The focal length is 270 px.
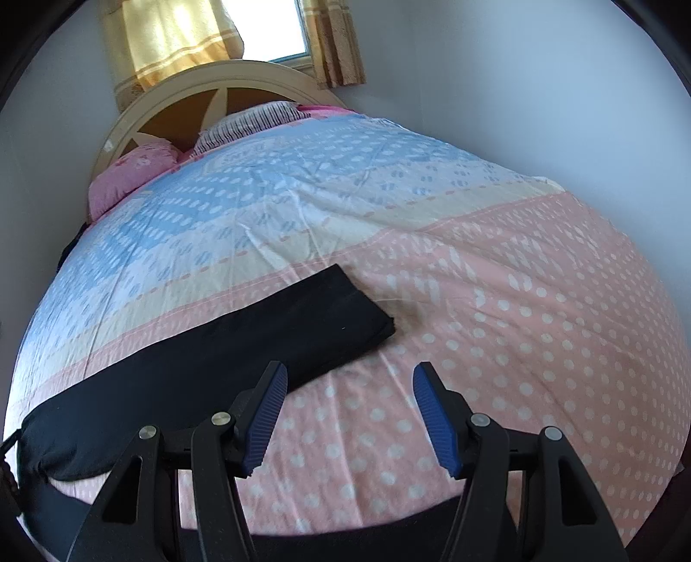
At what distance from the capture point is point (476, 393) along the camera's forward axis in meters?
0.16

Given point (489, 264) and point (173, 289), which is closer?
point (489, 264)

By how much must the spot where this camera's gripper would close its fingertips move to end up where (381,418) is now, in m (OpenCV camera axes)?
(0.021, 0.045, 0.034)

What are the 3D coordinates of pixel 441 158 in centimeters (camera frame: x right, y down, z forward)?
(20.1, -30.0, 49.2)

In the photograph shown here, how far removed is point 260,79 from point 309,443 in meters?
1.76

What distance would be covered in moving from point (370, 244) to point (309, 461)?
23.3cm

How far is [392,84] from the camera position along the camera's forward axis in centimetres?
140.2

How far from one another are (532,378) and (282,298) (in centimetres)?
23.9

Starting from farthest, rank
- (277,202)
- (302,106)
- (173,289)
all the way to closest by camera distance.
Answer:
(302,106) > (277,202) > (173,289)

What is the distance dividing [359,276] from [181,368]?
0.21 metres

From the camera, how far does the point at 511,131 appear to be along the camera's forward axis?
98.4 cm

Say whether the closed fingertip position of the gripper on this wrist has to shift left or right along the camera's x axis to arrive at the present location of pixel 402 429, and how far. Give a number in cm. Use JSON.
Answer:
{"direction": "right", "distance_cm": 3.4}

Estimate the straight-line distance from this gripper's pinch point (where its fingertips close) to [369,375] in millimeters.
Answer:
65

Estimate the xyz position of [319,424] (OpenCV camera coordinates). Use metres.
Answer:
(-0.020, 0.089, 0.168)

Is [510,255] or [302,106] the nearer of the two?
[510,255]

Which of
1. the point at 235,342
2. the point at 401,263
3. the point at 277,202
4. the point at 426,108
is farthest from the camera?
the point at 426,108

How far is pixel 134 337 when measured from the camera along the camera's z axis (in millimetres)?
271

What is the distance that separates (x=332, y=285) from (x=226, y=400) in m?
0.15

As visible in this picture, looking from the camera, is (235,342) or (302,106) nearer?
(235,342)

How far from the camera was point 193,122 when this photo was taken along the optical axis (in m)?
1.14

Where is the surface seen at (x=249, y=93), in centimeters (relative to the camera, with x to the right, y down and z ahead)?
(-58.8, -121.0, 115.3)

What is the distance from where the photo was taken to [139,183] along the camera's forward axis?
91.0cm

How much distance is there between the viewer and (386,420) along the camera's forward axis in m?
0.16

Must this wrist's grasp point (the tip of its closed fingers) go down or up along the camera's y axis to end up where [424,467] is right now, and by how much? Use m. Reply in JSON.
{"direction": "down", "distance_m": 0.068}

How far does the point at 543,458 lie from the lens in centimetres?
4.9

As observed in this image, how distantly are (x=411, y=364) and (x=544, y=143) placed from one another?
1.34 metres

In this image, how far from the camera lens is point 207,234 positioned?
407mm
